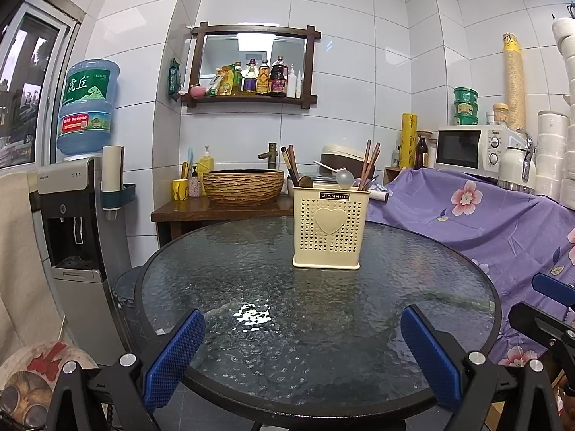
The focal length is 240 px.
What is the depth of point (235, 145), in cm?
129.4
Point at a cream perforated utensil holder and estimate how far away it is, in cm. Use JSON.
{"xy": [329, 216], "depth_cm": 44.6}
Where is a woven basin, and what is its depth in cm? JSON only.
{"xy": [228, 186], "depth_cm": 95.5}
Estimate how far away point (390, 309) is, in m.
0.351
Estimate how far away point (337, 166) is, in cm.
122.3
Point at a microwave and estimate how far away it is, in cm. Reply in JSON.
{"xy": [473, 150], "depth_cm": 88.7}
